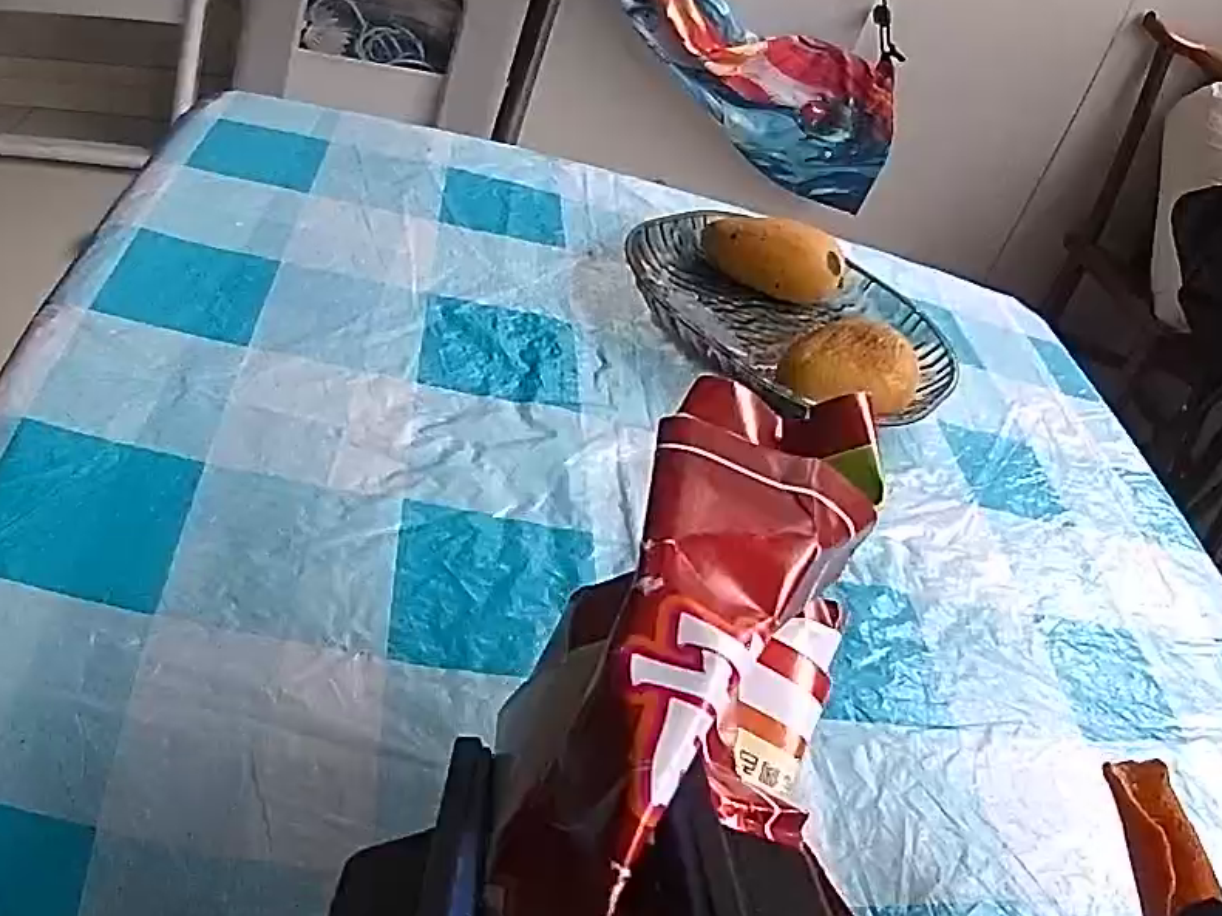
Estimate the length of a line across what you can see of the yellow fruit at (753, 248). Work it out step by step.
Real size ~ 6.5 cm
Edges: (704, 232), (843, 279)
Size in the image = sqrt((843 - 704)**2 + (279 - 232)**2) = 147 px
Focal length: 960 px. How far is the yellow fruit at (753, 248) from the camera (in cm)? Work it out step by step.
Distance = focal length * real size / size in the image = 960 * 6.5 / 147 = 42.4 cm
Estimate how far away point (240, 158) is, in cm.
37.0
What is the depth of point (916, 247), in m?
1.358
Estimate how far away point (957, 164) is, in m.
1.257
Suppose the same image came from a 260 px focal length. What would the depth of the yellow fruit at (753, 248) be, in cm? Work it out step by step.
Distance = focal length * real size / size in the image = 260 * 6.5 / 147 = 11.5 cm
